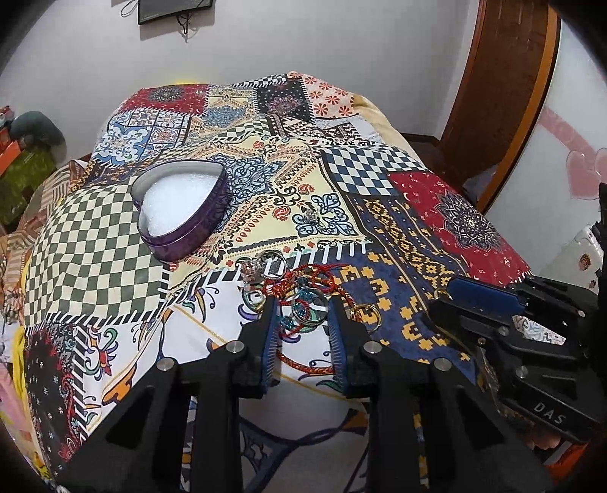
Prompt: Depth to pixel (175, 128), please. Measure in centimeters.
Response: I'd estimate 41.4 cm.

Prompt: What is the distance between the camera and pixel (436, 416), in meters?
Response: It's roughly 0.048 m from the lens.

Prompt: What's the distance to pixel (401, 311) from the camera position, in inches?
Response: Pixel (401, 311) sits about 5.2 in away.

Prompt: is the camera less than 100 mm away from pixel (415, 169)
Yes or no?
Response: no

